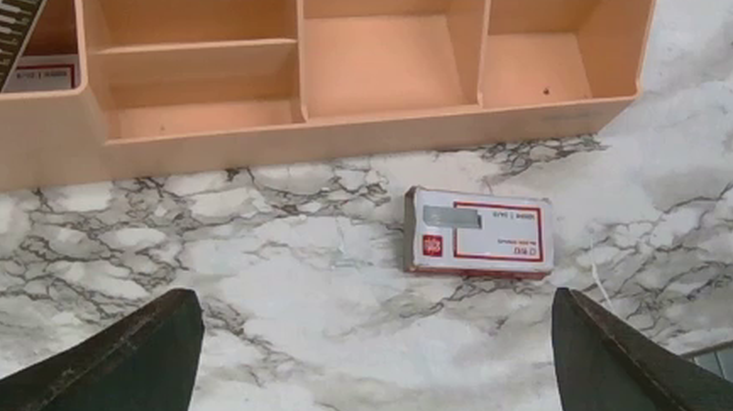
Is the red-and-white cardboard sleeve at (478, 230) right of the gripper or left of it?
Right.

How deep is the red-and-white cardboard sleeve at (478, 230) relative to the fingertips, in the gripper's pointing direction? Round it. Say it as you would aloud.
Five inches.

